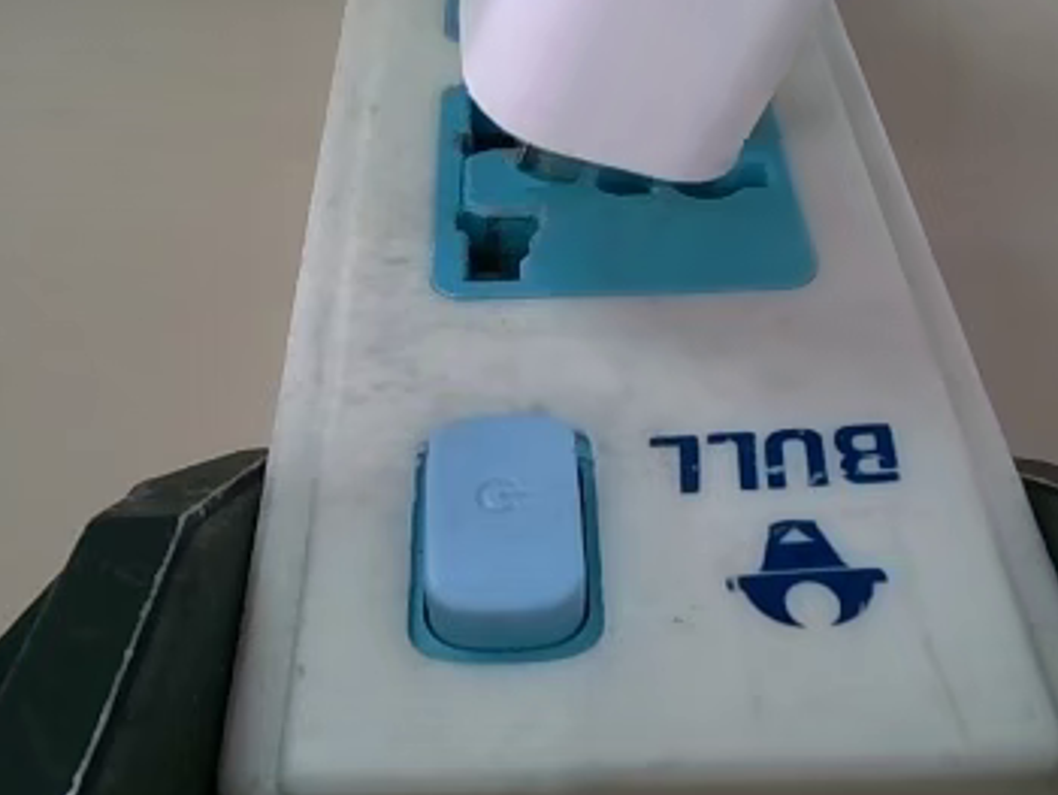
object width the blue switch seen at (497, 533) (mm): 12
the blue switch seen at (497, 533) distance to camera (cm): 7.8
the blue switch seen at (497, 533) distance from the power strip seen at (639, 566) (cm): 1.0
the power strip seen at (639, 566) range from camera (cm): 8.0
